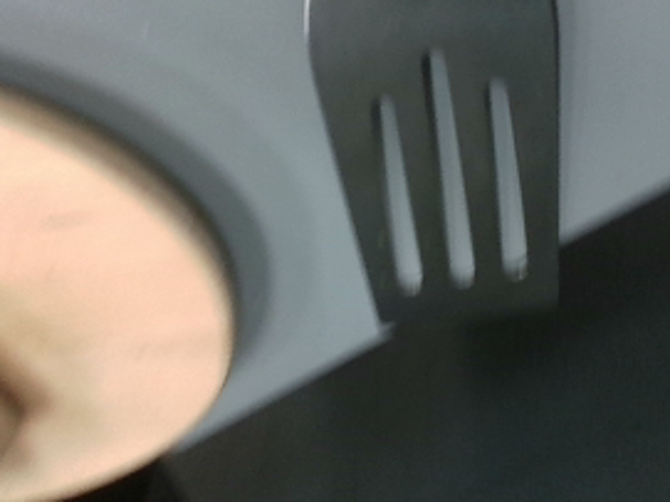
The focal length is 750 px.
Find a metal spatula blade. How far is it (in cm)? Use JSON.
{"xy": [433, 43], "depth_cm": 12.8}
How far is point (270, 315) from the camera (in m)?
0.171
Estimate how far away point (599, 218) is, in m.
0.158
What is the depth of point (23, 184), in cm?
12.7
